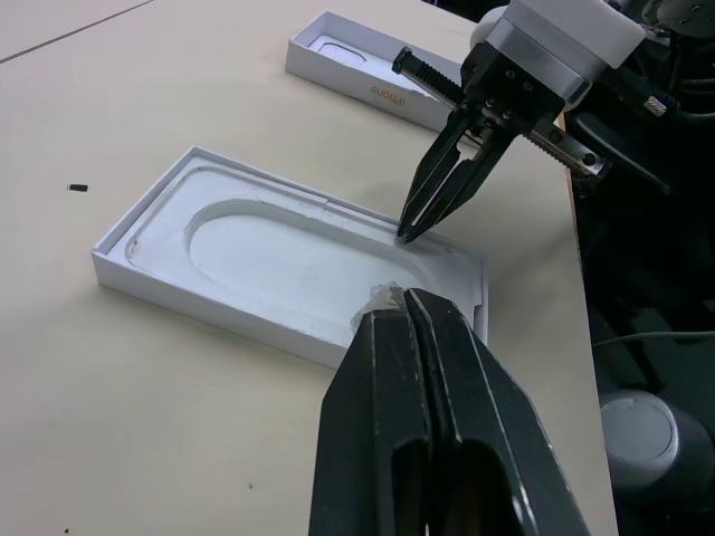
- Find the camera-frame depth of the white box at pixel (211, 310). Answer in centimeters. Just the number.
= 18.5
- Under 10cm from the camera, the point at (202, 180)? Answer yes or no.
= No.
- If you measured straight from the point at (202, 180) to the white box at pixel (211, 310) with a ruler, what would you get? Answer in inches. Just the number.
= 3.3
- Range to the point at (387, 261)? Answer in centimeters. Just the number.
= 23.9
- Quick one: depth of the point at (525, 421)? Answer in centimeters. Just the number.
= 6.2
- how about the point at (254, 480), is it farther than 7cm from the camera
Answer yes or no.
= Yes.
